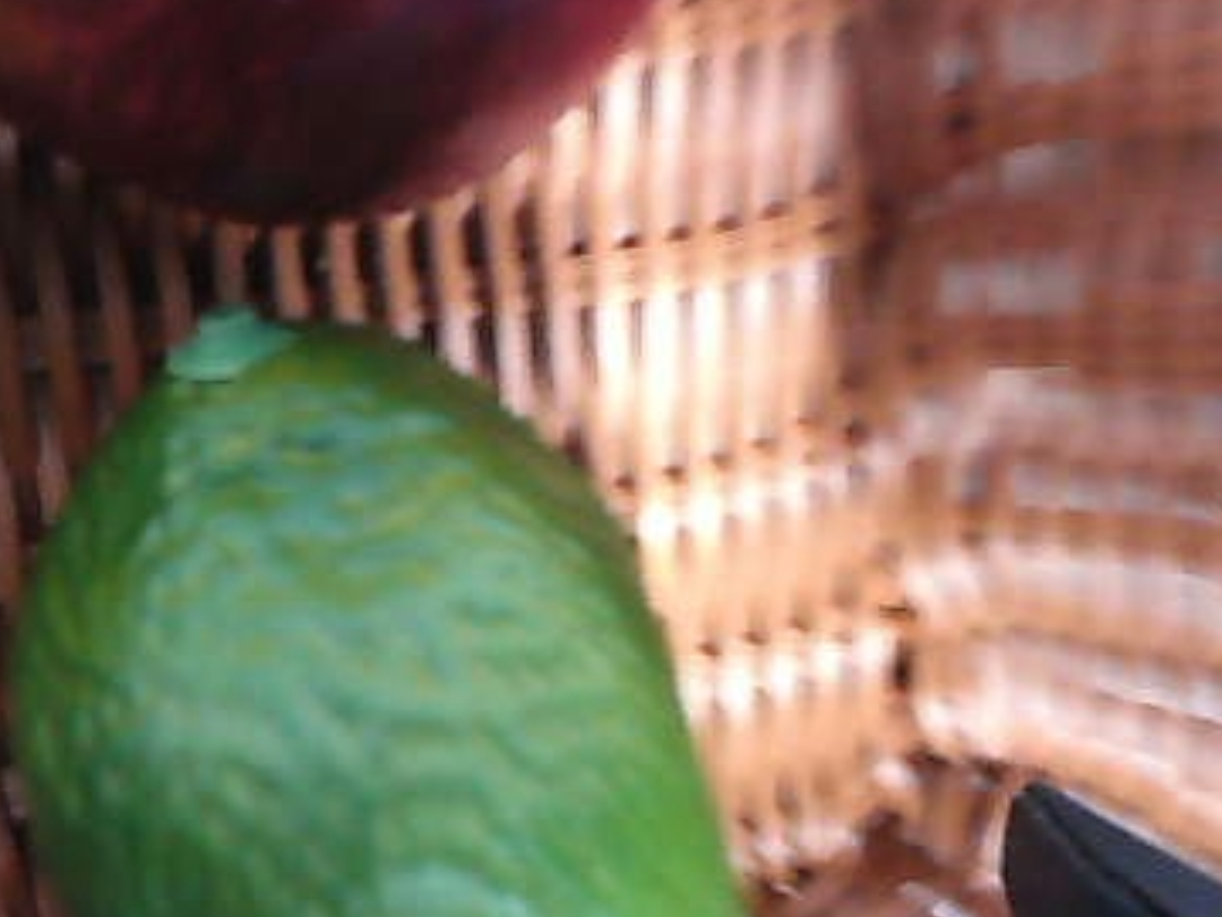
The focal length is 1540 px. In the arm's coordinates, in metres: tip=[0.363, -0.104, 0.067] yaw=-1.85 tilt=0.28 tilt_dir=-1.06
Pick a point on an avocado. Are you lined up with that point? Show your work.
Avocado: pixel (388, 823)
Going straight down, the gripper lands at: (455, 837)
Gap right in the image ~ -0.008 m
Gap up in the image ~ 0.009 m
Image right, in the arm's axes = (cos(yaw), sin(yaw)) = (cos(-1.85), sin(-1.85)) = (-0.276, -0.961)
Image up, in the arm's axes = (-sin(yaw), cos(yaw)) = (0.961, -0.276)
Move = gap right * image right + gap up * image up = -0.008 * (-0.276, -0.961) + 0.009 * (0.961, -0.276) = (0.011, 0.005) m
New position = tip + move = (0.363, -0.104) + (0.011, 0.005) = (0.374, -0.099) m
Distance to move = sqrt(0.011**2 + 0.005**2) = 0.012 m
Lined up (within 0.02 m)? 0.012 < 0.02, so yes
